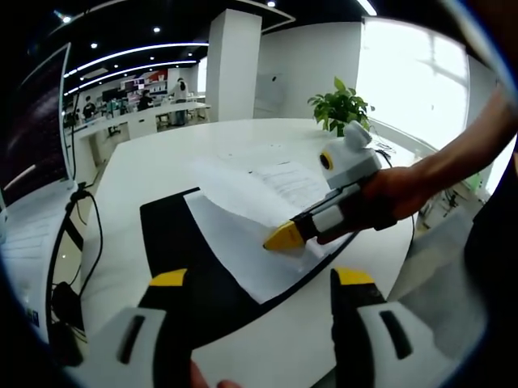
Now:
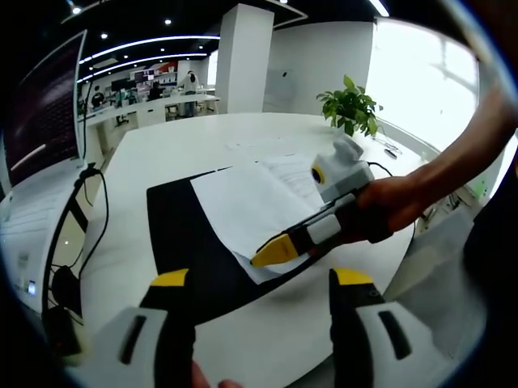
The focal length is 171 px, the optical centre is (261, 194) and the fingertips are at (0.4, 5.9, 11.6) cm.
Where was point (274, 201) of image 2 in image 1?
[271, 214]
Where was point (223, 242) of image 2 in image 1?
[221, 262]
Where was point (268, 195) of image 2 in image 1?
[264, 208]
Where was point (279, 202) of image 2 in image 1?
[276, 214]
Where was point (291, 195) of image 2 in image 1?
[288, 206]
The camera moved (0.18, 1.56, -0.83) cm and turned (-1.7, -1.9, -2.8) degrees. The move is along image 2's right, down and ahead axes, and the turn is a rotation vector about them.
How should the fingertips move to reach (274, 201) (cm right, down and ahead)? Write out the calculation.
Same point in image 1: (271, 214)
Lens distortion: small
With the camera's turn undone = (271, 214) rotated by (1.7, 1.9, 2.8) degrees = (276, 210)
Shift in y = 210 - 201 = 9 px, too small to triangulate
Depth ~ 34.4 cm
Right of the camera ~ 2.8 cm
Down from the camera ~ 1.5 cm
From the fingertips = (right, down, depth) - fingertips = (2.8, 1.5, 34.4) - (0.4, 5.9, 11.6) = (2.4, -4.4, 22.8) cm
Between the fingers? no
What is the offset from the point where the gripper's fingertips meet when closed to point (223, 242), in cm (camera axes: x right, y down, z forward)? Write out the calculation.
Same point in image 1: (221, 262)
Lens distortion: too large to triangulate
Depth ~ 25.6 cm
Right of the camera ~ -5.9 cm
Down from the camera ~ 7.6 cm
From the fingertips = (right, down, depth) - fingertips = (-5.9, 7.6, 25.6) - (0.4, 5.9, 11.6) = (-6.3, 1.7, 14.0) cm
Between the fingers? no
